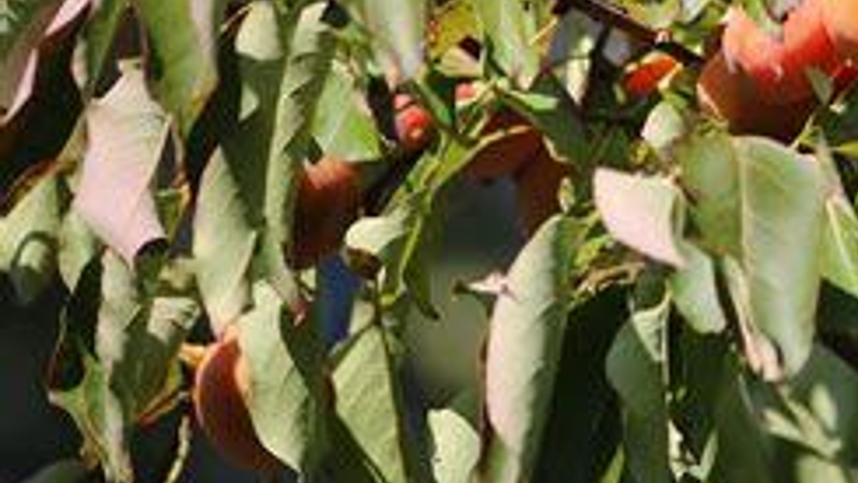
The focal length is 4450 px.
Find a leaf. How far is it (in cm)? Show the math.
Location: (257, 155)
Opposite edges: (218, 330), (299, 12)
Size in the image = sqrt((299 - 218)^2 + (330 - 12)^2) = 328 px
Physical size ≈ 10.5 cm
Depth = focal length * physical size / size in the image = 4450 * 10.5 / 328 = 142.5 cm
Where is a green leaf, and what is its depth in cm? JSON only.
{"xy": [523, 376], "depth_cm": 137.9}
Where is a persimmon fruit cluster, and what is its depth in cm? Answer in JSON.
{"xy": [831, 36], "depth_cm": 149.0}
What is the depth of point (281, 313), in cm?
148.0
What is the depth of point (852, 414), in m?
1.748
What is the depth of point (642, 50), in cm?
156.5
